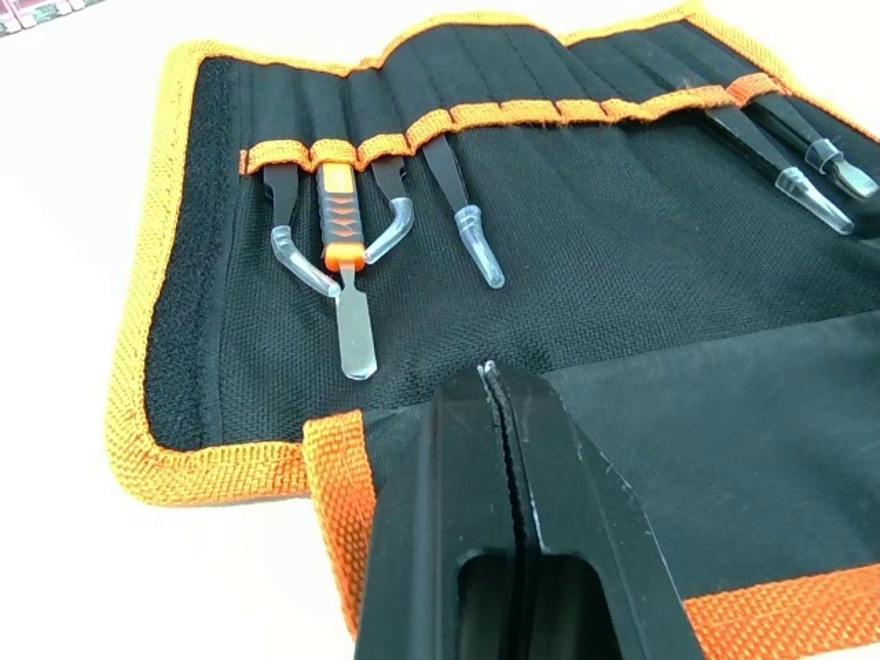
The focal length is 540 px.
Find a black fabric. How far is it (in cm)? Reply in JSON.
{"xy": [740, 439], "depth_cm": 10.3}
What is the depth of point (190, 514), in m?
0.099
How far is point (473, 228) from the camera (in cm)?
13.0
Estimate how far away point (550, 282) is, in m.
0.121
